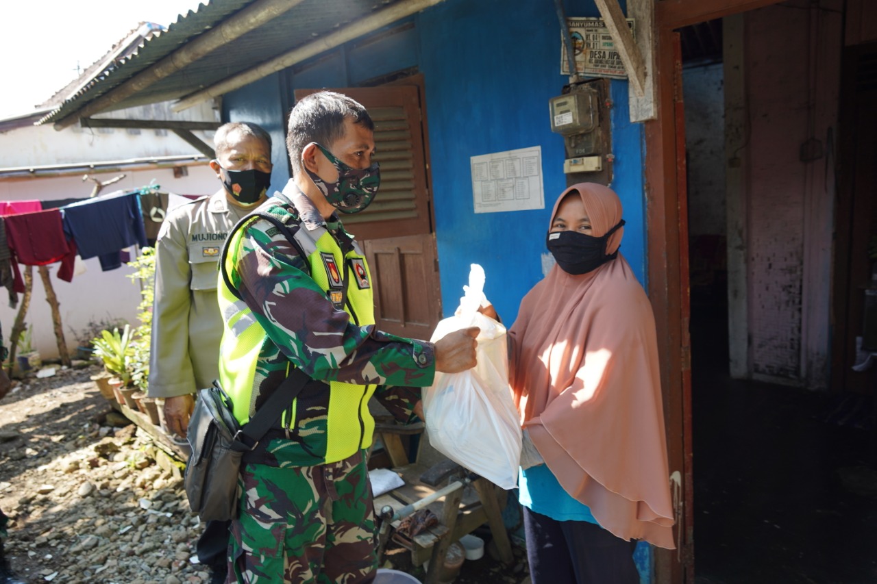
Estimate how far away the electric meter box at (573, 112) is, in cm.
257.6
